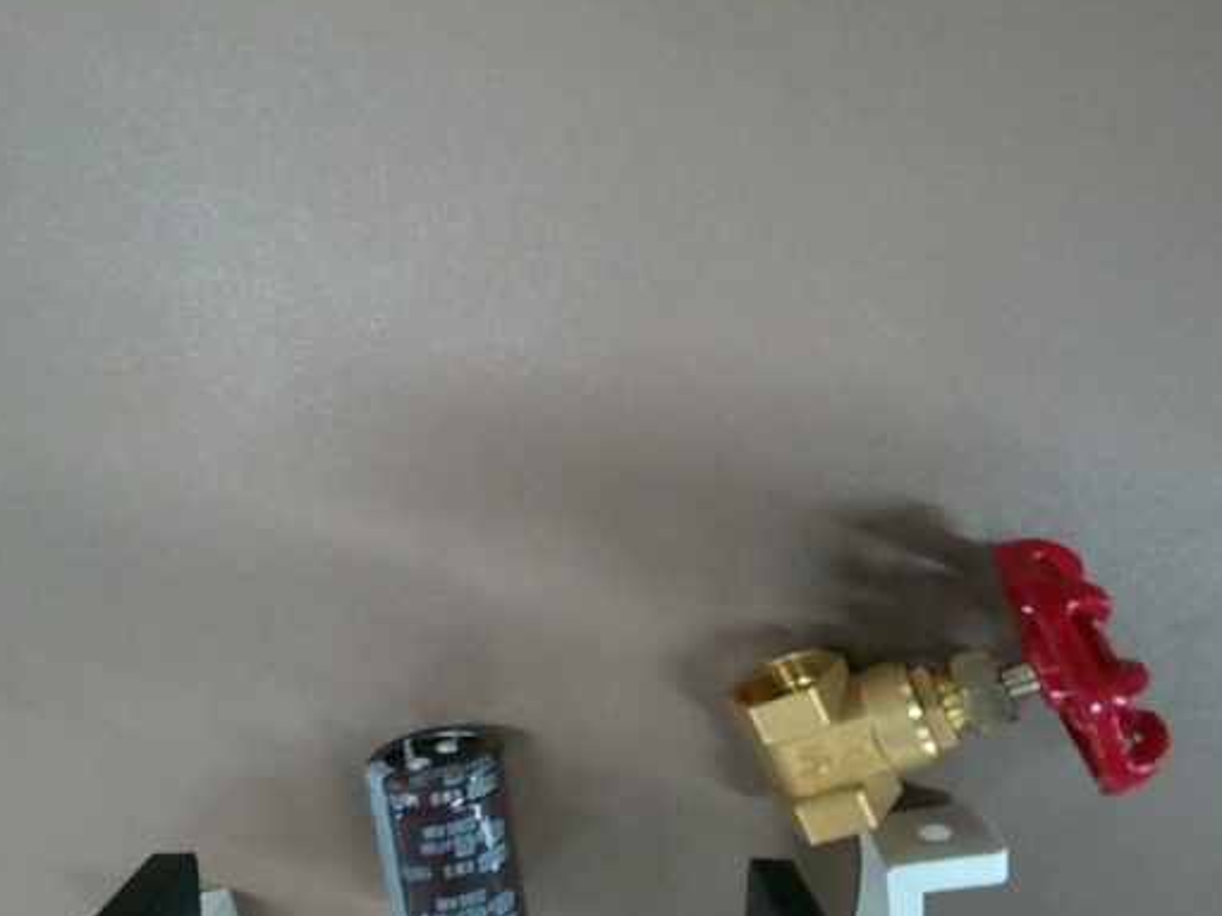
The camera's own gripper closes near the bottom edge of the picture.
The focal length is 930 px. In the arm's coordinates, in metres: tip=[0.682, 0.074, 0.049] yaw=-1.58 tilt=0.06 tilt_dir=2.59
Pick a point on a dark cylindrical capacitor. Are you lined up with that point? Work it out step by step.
Dark cylindrical capacitor: pixel (436, 780)
Where the gripper would land: (486, 838)
Gap right in the image ≈ -0.009 m
Gap up in the image ≈ 0.013 m
Image right, in the arm's axes = (cos(yaw), sin(yaw)) = (cos(-1.58), sin(-1.58)) = (-0.009, -1.000)
Image up, in the arm's axes = (-sin(yaw), cos(yaw)) = (1.000, -0.009)
Move = gap right × image right + gap up × image up = -0.009 × (-0.009, -1.000) + 0.013 × (1.000, -0.009) = (0.013, 0.009) m
Goal = tip + move = (0.682, 0.074) + (0.013, 0.009) = (0.695, 0.083) m
Length of the move = √(0.013² + 0.009²) = 0.016 m
Lined up (within 0.02 m)? 0.016 < 0.02, so yes
